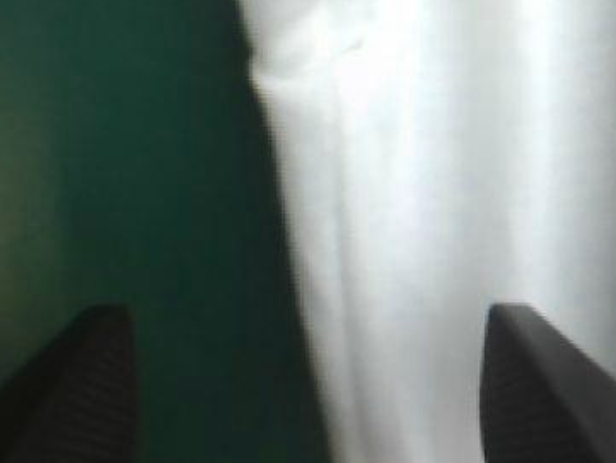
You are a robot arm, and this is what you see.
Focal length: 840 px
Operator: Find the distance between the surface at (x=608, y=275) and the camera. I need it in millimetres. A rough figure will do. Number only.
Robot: 147
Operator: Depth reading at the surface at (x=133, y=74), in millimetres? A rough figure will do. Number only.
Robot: 136
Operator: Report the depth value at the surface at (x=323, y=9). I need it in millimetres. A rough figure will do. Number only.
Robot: 131
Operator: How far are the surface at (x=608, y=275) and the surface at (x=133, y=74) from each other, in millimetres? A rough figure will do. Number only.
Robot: 87
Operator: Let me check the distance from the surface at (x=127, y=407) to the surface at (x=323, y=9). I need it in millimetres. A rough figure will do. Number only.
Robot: 66
